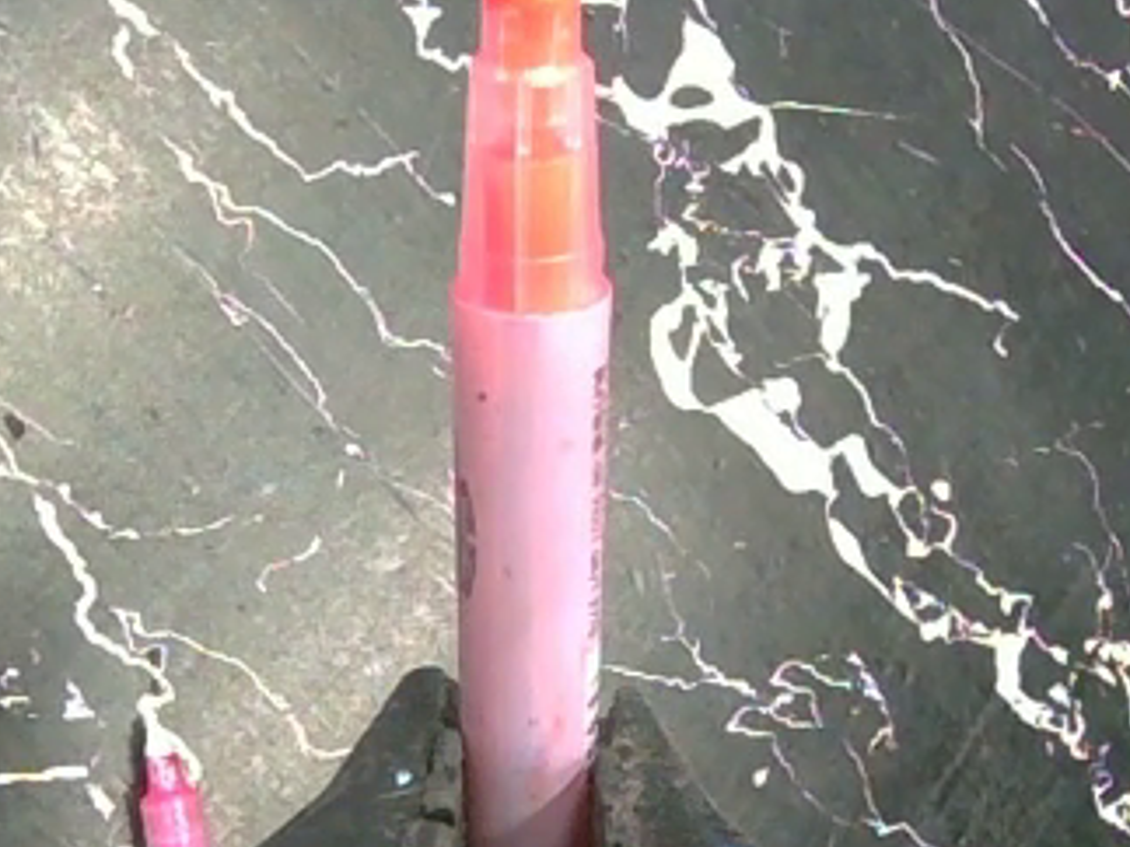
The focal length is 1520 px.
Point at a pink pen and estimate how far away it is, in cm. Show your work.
Position in the image: (533, 288)
Opposite edges: (456, 498), (603, 498)
Size in the image = 603 - 456 = 147 px
Actual size ≈ 1.0 cm
Depth = focal length · actual size / size in the image = 1520 · 1.0 / 147 = 10.3 cm
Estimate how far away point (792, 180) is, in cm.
29.9
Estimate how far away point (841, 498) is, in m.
0.301
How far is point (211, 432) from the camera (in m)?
0.245
